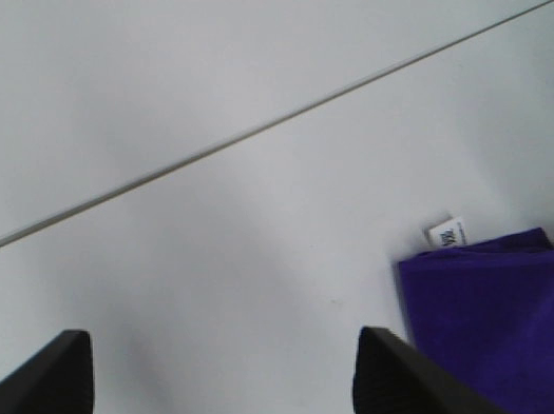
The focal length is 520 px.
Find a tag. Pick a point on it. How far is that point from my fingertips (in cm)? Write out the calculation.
Where the fingertips would meet: at (222, 366), depth ~ 12.1 cm
Tag: at (445, 233), depth ~ 36.3 cm
Forward = object depth - fingertip depth = 36.3 - 12.1 = 24.2 cm
Right of the fingertips ~ 15.4 cm
Down from the fingertips ~ -2.9 cm
Straight-line distance = sqrt(forward**2 + right**2 + down**2) = sqrt(24.2**2 + 15.4**2 + (-2.9)**2) = 28.8 cm
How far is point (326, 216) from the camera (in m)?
0.36
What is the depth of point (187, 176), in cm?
36.4
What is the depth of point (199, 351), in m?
0.33
